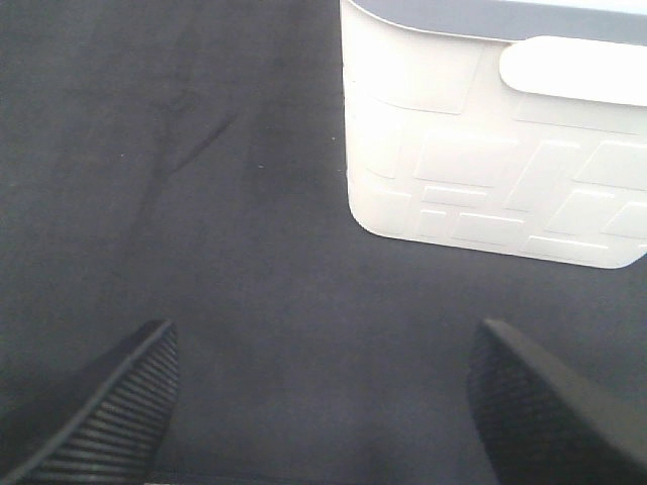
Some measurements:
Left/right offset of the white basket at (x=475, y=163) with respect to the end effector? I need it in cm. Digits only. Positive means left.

-8.6

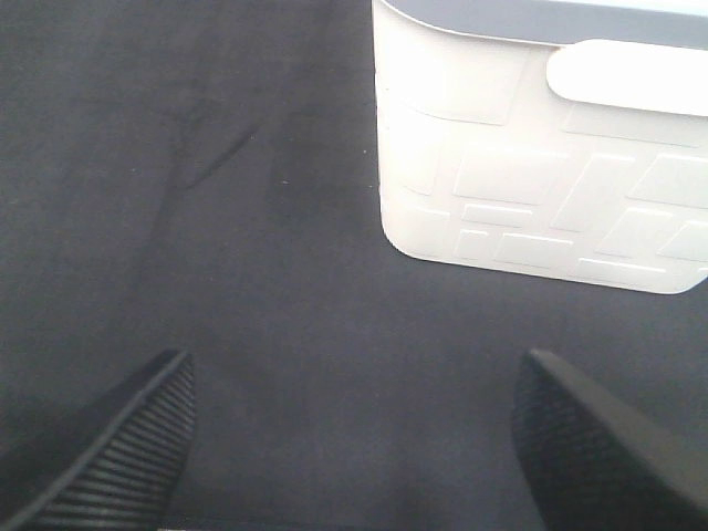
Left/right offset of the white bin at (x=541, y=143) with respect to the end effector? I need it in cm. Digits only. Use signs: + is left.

-8.7

